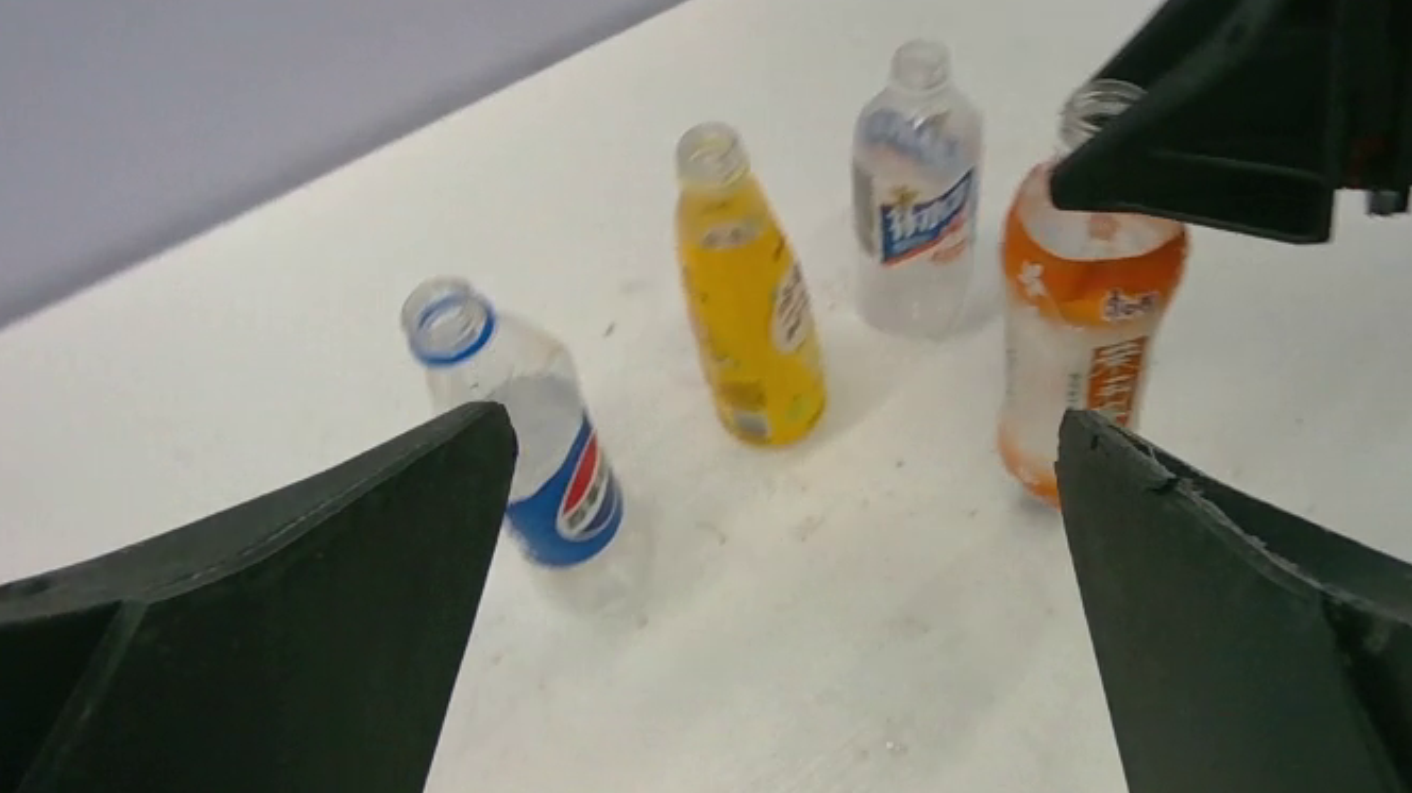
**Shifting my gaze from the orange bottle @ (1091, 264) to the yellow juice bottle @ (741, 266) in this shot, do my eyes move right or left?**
left

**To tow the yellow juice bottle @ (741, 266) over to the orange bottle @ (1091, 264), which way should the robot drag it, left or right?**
right

